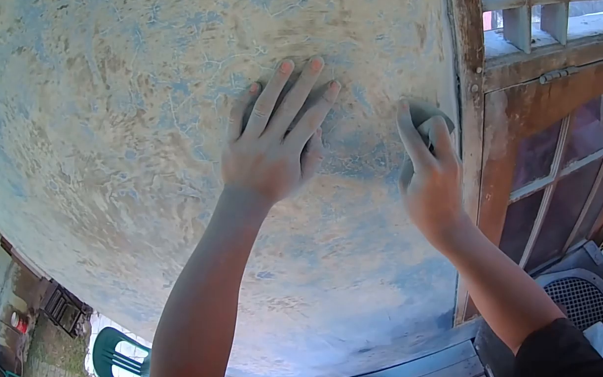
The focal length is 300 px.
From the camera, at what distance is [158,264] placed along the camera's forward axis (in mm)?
509

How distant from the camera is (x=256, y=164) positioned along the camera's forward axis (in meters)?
0.32

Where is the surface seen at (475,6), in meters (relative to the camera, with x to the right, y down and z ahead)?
(0.177, -0.194, 0.240)

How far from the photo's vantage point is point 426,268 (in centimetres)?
59.2

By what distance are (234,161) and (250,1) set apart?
0.16 metres

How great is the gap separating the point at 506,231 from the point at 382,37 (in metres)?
0.57

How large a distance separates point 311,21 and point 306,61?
41 millimetres

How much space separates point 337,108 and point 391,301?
552 mm

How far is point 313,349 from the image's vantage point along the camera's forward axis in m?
0.90

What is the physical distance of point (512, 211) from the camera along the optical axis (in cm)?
53.1

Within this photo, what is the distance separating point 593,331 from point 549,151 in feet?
1.85

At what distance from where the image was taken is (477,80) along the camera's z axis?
0.994 feet

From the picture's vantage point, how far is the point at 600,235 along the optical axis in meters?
0.68

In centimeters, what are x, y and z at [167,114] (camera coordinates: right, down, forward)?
(-15.4, -7.7, 31.0)

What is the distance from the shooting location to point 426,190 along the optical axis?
0.30 m

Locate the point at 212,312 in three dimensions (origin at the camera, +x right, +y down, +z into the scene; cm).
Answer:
(-9.5, 12.5, 28.4)

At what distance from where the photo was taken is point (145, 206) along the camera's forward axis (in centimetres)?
40.6

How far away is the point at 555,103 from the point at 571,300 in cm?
63.9
